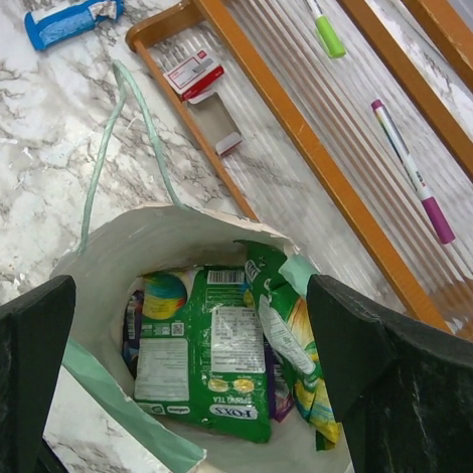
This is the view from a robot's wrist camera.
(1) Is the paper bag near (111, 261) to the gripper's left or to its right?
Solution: left
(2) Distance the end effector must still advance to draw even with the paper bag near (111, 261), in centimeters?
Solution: 9.5
